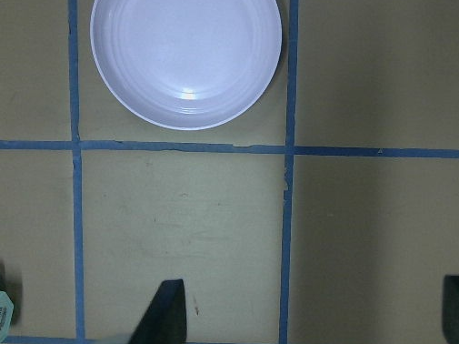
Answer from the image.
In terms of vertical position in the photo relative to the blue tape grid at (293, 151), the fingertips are further down.
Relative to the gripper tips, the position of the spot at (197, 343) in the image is lower.
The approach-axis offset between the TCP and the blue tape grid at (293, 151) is 12.8 inches.
